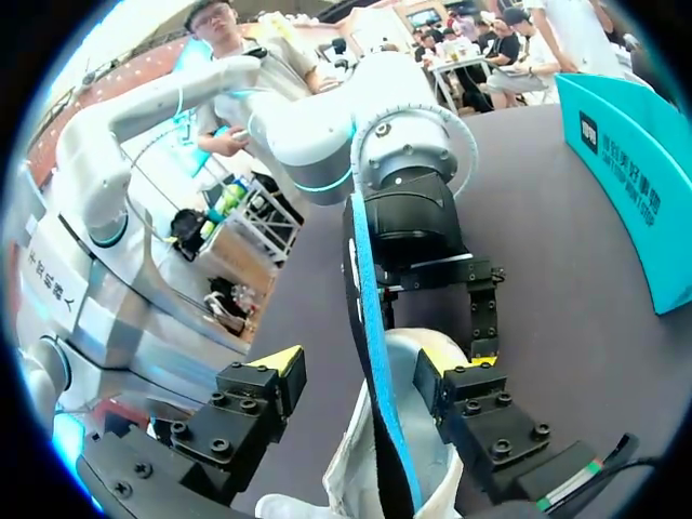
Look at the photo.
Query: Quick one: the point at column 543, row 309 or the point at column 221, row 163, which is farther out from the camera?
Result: The point at column 221, row 163
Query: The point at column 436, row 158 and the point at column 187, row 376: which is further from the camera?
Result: The point at column 187, row 376
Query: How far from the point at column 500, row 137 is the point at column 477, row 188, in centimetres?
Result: 18.7 cm
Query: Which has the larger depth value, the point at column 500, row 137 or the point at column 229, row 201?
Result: The point at column 229, row 201
